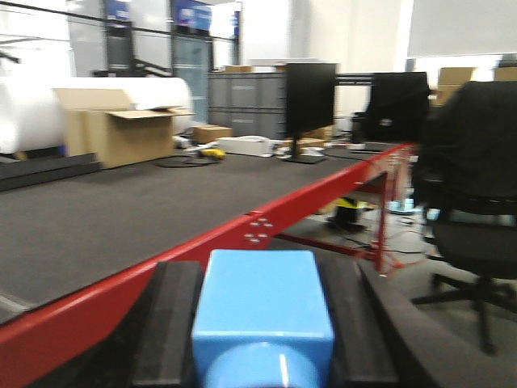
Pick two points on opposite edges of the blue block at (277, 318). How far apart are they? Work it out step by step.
Real span ≈ 2.9 cm
Edge pixels: (195, 318), (329, 318)
Span in pixels = 329 - 195 = 134 px
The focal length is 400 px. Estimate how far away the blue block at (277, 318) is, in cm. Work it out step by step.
Depth = focal length · real span / span in pixels = 400 · 2.9 / 134 = 8.7 cm
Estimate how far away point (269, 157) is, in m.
1.95
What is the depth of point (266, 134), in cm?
236.4
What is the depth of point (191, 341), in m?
0.08
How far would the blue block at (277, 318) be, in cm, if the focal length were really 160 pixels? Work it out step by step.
Depth = focal length · real span / span in pixels = 160 · 2.9 / 134 = 3.5 cm
